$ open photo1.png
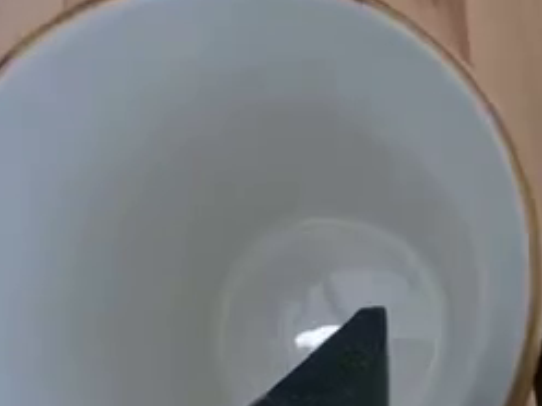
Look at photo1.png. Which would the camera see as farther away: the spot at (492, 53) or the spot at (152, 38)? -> the spot at (492, 53)
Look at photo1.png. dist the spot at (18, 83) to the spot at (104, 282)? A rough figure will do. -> about 0.04 meters
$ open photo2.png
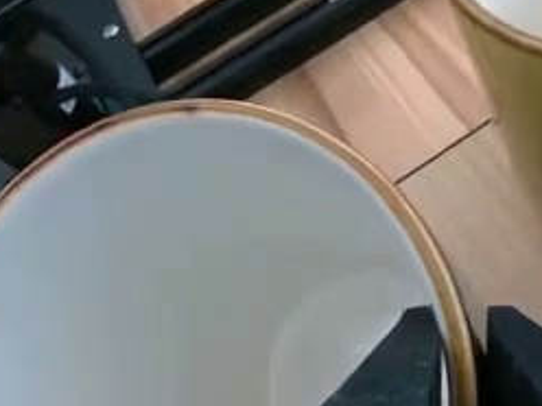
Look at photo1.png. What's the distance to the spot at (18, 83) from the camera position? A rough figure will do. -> about 0.12 meters
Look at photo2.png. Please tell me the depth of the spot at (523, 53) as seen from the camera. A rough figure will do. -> about 0.13 meters
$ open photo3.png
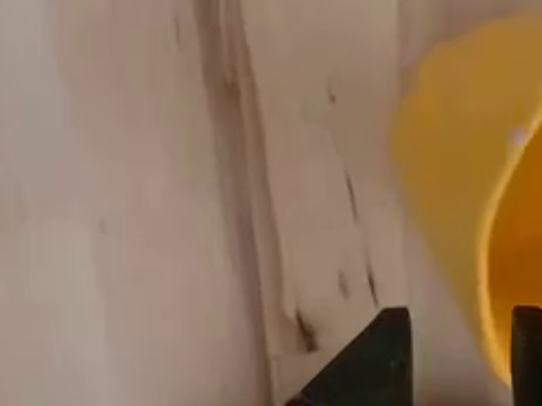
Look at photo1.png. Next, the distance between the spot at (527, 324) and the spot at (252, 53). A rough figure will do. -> about 0.06 meters
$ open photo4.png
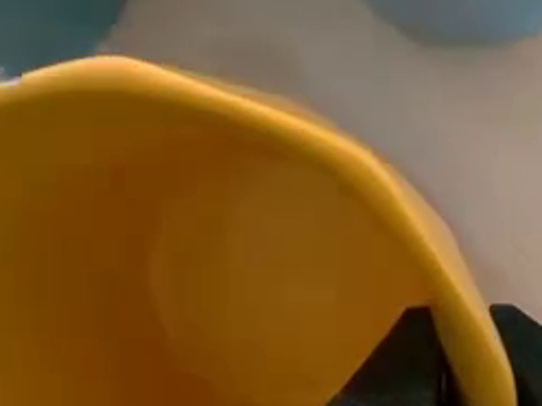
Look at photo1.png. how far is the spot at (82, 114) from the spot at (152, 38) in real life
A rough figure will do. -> about 0.02 meters
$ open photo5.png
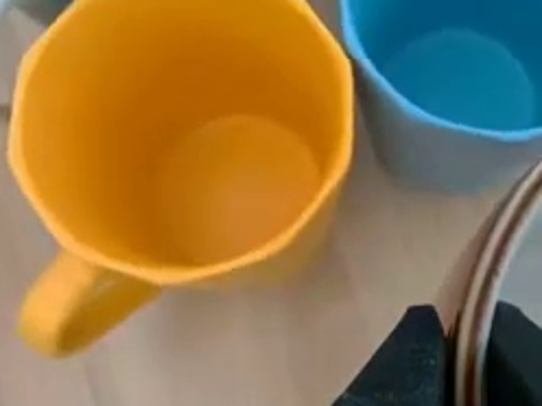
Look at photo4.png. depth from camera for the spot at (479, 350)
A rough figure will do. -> about 0.07 meters
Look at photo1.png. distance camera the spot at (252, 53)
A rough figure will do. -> about 0.12 meters
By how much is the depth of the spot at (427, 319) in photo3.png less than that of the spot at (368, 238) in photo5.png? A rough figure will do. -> 0.05 meters
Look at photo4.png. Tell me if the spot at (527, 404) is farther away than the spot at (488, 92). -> no
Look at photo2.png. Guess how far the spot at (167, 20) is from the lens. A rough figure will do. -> about 0.50 meters
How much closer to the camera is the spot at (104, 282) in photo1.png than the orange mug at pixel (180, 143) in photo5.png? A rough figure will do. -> 0.14 meters
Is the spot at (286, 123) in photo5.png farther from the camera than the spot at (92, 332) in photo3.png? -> yes
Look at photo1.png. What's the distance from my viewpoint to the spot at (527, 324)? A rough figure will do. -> about 0.09 meters
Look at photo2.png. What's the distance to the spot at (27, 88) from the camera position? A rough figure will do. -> about 0.37 meters
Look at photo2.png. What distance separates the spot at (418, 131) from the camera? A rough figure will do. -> about 0.35 meters
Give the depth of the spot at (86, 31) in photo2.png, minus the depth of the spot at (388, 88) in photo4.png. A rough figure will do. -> 0.20 meters
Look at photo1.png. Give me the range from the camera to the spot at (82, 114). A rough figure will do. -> about 0.13 meters
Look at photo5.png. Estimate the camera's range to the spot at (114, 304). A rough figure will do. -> about 0.22 meters
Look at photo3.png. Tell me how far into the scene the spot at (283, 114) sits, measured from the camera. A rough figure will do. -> about 0.21 meters
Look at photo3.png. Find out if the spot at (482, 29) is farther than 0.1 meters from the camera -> yes
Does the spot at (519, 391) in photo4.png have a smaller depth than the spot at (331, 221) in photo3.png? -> yes
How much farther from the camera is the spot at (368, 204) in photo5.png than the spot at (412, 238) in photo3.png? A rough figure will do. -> 0.07 meters
